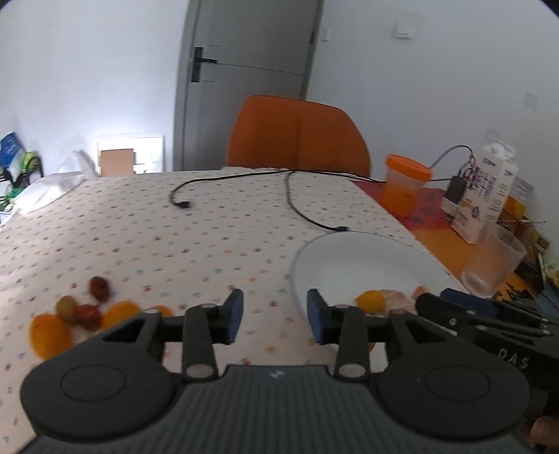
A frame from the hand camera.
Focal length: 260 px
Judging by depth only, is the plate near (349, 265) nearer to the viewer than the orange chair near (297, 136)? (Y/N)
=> Y
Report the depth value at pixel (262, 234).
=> 349 mm
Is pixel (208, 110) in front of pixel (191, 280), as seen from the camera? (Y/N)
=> N
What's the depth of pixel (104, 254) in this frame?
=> 261 mm
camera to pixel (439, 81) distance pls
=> 727 mm
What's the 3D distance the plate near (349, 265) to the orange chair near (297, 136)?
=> 595 mm
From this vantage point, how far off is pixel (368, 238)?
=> 315 mm
